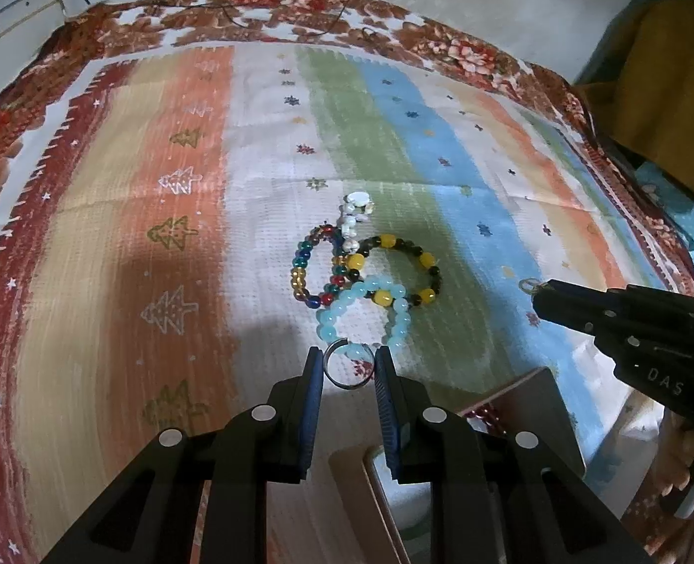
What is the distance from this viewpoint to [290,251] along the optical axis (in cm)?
24.2

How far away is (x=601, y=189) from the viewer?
0.628m

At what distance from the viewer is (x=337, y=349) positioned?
21.0cm

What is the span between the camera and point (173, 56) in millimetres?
370

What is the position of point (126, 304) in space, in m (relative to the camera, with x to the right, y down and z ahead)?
(-0.157, 0.016, 0.177)

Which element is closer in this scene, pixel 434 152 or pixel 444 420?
pixel 444 420

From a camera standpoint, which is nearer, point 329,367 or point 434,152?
point 329,367

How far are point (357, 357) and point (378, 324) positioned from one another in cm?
3.3

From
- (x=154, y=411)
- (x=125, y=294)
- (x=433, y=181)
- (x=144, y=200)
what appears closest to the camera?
(x=154, y=411)

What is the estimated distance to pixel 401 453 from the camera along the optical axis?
6.9cm

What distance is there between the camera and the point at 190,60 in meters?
0.369

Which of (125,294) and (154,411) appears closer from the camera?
(154,411)

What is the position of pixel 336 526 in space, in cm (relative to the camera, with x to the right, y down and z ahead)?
(-0.7, 15.1, 14.5)

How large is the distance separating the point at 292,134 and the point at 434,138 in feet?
0.707

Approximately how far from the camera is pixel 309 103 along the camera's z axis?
14.48 inches

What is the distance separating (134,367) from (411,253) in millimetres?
246

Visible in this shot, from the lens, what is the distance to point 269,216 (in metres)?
0.253

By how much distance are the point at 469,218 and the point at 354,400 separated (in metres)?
0.248

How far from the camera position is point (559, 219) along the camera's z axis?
0.415 metres

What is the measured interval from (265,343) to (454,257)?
0.655ft

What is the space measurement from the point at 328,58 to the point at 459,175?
0.354 m

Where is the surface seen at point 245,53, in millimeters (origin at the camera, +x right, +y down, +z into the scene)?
(-184, -414, 417)

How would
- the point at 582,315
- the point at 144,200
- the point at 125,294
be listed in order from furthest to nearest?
the point at 144,200 → the point at 125,294 → the point at 582,315
